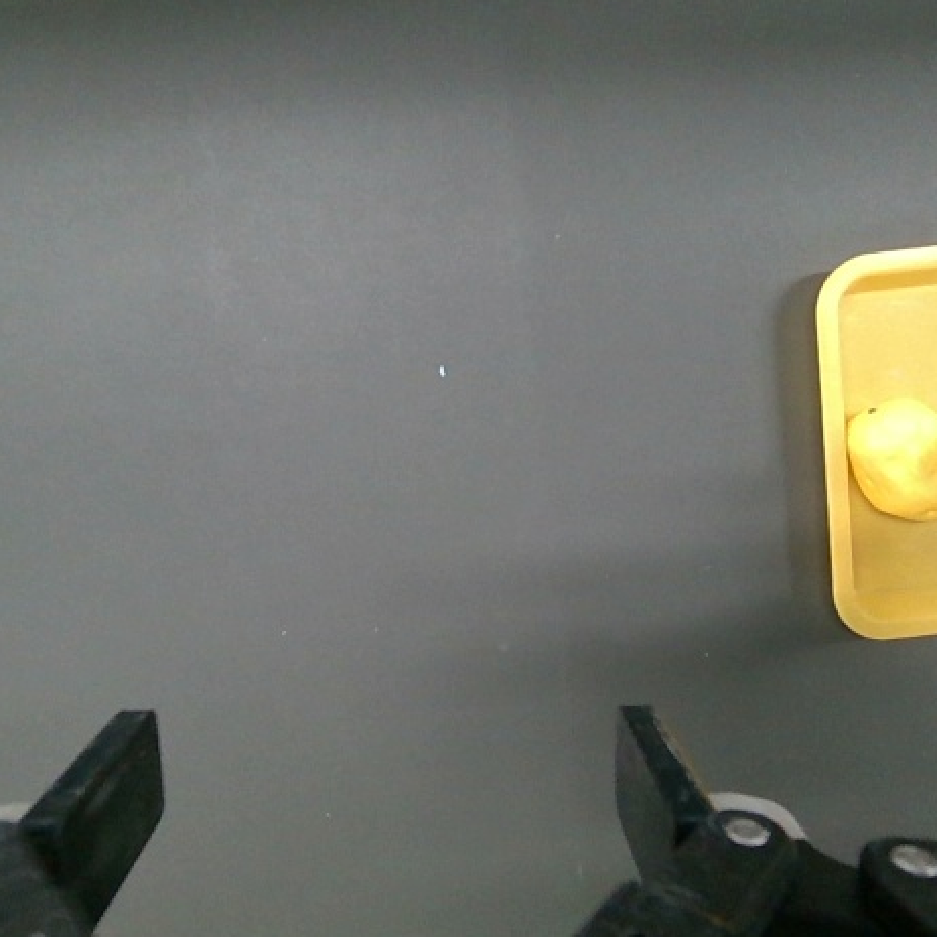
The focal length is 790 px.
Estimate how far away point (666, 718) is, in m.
0.577
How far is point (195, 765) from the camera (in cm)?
58.3
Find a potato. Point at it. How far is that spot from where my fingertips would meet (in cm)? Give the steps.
Where the fingertips would meet: at (391, 760), depth: about 16.4 cm
Potato: at (907, 459), depth: about 50.5 cm
Forward = object depth - fingertip depth = 50.5 - 16.4 = 34.1 cm
Right of the fingertips: about 31.3 cm
Down from the fingertips: about -6.5 cm
Distance = sqrt(forward^2 + right^2 + down^2) = sqrt(34.1^2 + 31.3^2 + (-6.5)^2) = 46.7 cm
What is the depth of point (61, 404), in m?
0.553
